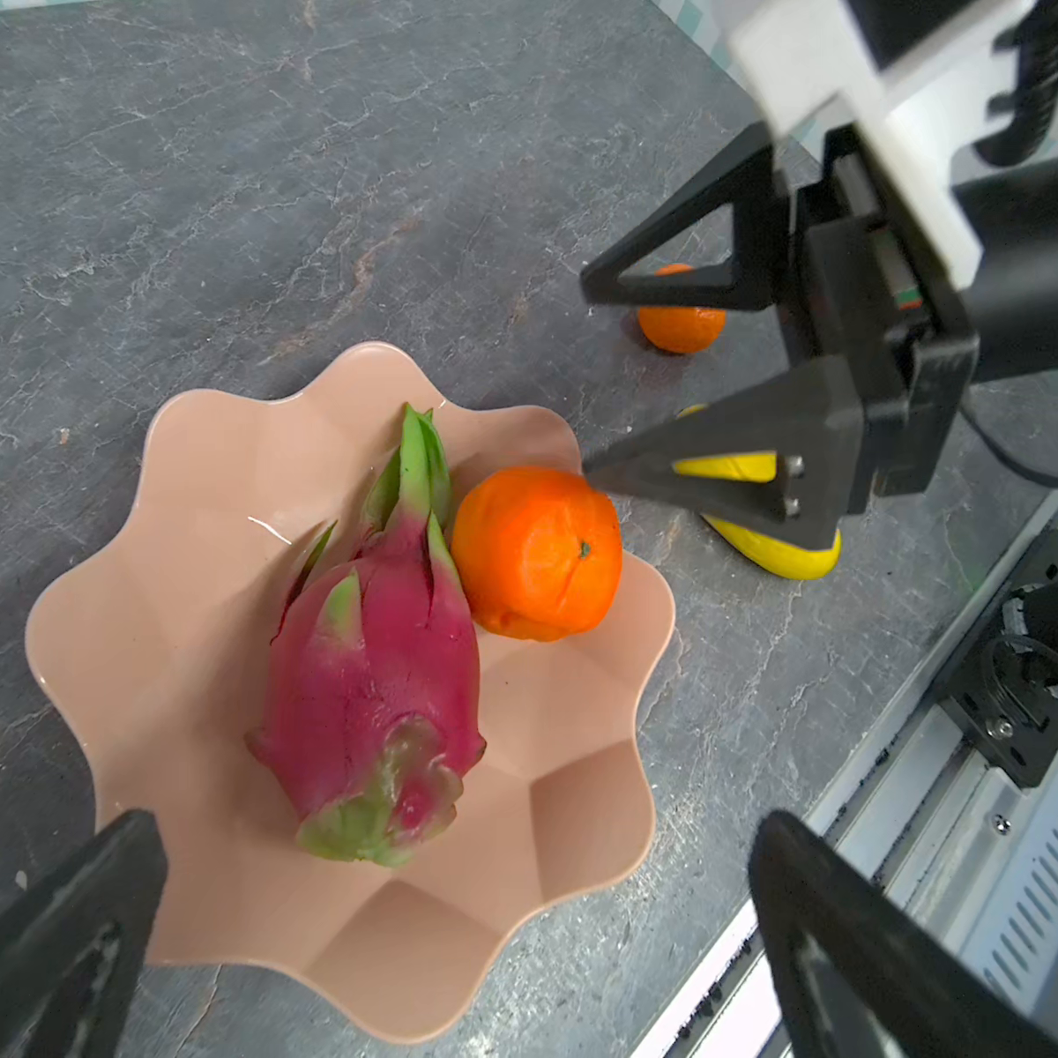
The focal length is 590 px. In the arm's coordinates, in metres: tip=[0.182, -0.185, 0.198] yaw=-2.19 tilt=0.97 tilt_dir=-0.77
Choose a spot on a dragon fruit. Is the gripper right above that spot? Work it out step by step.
Dragon fruit: pixel (368, 743)
Going straight down, the gripper lands at: (370, 849)
Offset right in the picture ≈ -0.003 m
Offset up in the picture ≈ 0.028 m
Picture right, in the arm's axes = (cos(yaw), sin(yaw)) = (cos(-2.19), sin(-2.19)) = (-0.580, -0.814)
Picture up, in the arm's axes = (-sin(yaw), cos(yaw)) = (0.814, -0.580)
Move = offset right × picture right + offset up × picture up = -0.003 × (-0.580, -0.814) + 0.028 × (0.814, -0.580) = (0.025, -0.014) m
Goal = tip + move = (0.182, -0.185) + (0.025, -0.014) = (0.207, -0.199) m
Length of the move = √(0.025² + (-0.014)²) = 0.029 m
Lined up (within 0.02 m)? 0.029 ≥ 0.02, so no
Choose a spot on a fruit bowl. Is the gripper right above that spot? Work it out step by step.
Fruit bowl: pixel (152, 626)
Going straight down, the gripper lands at: (370, 849)
Offset right in the picture ≈ -0.090 m
Offset up in the picture ≈ 0.076 m
Picture right, in the arm's axes = (cos(yaw), sin(yaw)) = (cos(-2.19), sin(-2.19)) = (-0.580, -0.814)
Picture up, in the arm's axes = (-sin(yaw), cos(yaw)) = (0.814, -0.580)
Move = offset right × picture right + offset up × picture up = -0.090 × (-0.580, -0.814) + 0.076 × (0.814, -0.580) = (0.114, 0.029) m
Goal = tip + move = (0.182, -0.185) + (0.114, 0.029) = (0.296, -0.156) m
Length of the move = √(0.114² + 0.029²) = 0.118 m
Lined up (within 0.02 m)? 0.118 ≥ 0.02, so no
